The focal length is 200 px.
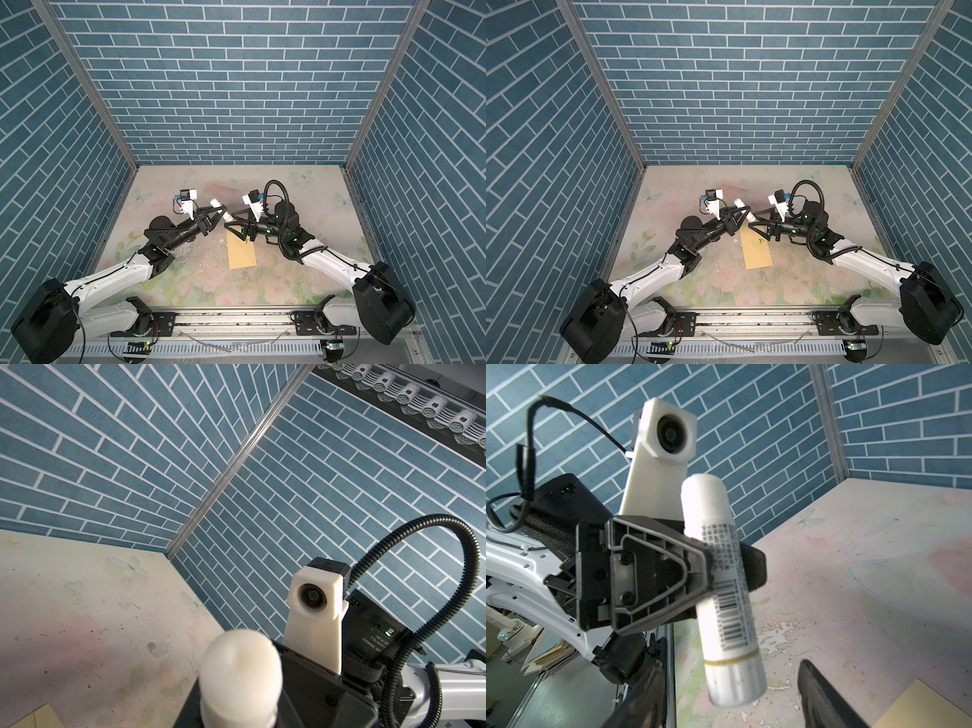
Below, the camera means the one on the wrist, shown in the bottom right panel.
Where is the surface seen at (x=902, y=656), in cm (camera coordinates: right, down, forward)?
(23.3, 13.9, 27.1)

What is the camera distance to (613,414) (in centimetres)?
52.6

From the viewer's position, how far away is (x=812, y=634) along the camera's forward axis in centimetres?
35.6

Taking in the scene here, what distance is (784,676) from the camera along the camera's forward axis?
0.323m

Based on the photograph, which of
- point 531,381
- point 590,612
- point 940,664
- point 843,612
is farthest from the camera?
point 531,381

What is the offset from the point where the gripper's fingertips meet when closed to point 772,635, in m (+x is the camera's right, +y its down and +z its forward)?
(0.085, 0.108, 0.299)

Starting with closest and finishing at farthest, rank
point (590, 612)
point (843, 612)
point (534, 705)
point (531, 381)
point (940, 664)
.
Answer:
point (590, 612)
point (940, 664)
point (843, 612)
point (531, 381)
point (534, 705)

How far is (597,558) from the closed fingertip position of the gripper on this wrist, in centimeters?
9.0

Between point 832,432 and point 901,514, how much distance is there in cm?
35.0

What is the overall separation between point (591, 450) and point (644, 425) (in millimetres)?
543

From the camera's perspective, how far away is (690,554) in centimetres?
8.0

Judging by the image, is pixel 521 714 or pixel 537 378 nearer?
pixel 537 378

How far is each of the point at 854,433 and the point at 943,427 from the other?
22.6 centimetres

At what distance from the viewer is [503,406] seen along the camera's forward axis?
1.534 feet

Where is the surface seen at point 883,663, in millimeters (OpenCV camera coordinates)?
(211, 151, 275)

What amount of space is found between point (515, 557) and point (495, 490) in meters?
0.425

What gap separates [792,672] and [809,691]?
11.41 inches

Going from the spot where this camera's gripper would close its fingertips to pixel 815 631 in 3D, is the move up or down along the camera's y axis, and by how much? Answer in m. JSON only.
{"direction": "down", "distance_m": 0.087}

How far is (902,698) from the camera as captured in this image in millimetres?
239

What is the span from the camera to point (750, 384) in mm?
590

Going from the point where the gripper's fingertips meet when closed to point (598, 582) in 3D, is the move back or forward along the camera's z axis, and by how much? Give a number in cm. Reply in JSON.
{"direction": "forward", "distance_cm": 2.2}

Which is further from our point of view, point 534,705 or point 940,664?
point 534,705

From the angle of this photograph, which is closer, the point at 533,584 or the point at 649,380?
the point at 533,584

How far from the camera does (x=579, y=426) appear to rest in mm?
515

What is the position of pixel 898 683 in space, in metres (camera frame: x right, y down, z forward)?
(0.213, 0.162, 0.252)

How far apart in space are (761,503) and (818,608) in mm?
413

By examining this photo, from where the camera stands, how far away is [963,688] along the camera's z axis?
0.222 metres
